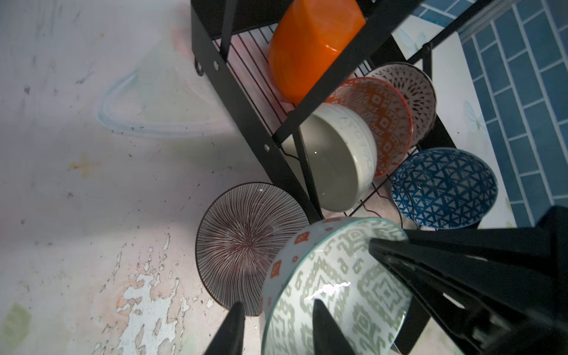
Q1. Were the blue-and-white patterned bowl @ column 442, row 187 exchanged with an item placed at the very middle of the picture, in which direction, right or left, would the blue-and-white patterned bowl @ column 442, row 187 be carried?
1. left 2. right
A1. 1. left

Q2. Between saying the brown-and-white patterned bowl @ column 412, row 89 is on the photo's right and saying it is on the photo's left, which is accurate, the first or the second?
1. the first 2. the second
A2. 1. the first

